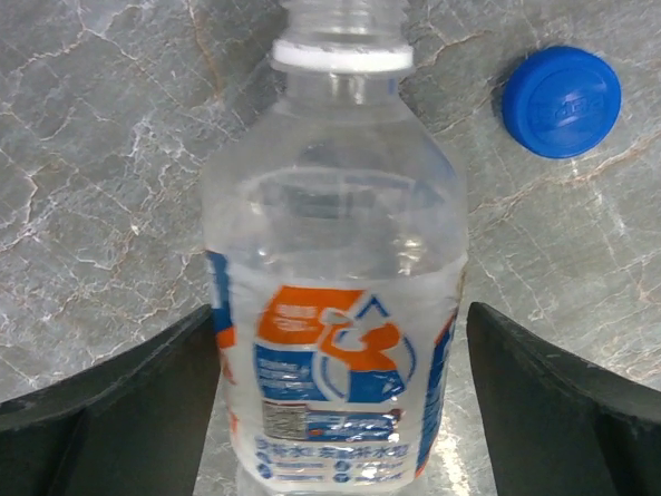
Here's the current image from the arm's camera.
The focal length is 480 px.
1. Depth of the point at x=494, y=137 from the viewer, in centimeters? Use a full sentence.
The point at x=494, y=137 sits 14.7 cm from the camera.
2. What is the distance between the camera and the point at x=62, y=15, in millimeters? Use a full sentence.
The camera sees the point at x=62, y=15 at a depth of 146 mm.
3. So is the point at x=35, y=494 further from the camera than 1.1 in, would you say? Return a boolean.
True
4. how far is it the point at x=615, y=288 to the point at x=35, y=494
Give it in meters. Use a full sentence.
A string stretched from the point at x=615, y=288 to the point at x=35, y=494 would measure 0.173 m.
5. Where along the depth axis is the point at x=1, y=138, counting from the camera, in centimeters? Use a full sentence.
The camera sees the point at x=1, y=138 at a depth of 16.6 cm.
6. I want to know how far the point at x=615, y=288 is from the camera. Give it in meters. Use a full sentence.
The distance from the camera to the point at x=615, y=288 is 0.165 m.
